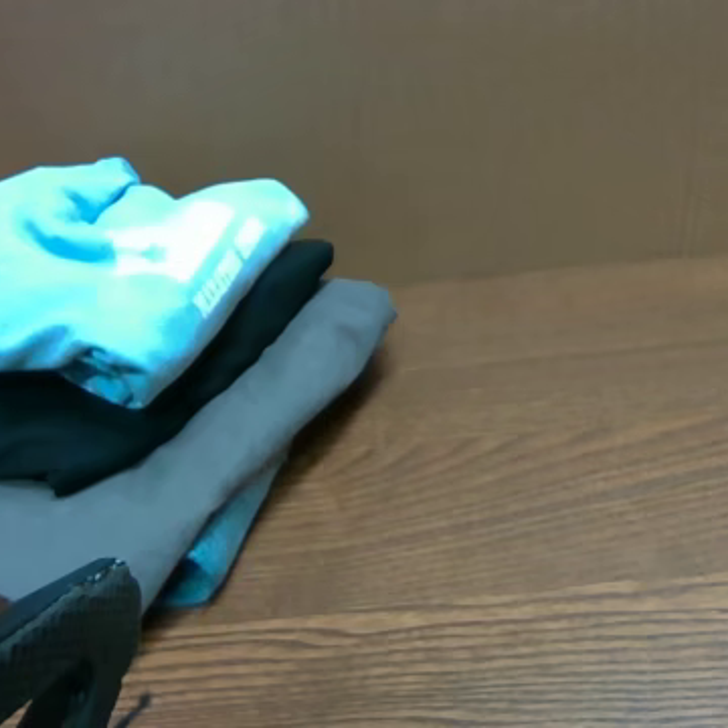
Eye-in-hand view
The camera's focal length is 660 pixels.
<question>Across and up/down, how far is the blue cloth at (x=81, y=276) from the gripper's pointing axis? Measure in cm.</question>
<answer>Left by 18.5cm; down by 3.0cm</answer>
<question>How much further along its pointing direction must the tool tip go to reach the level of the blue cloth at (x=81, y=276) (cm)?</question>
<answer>About 23.9cm</answer>
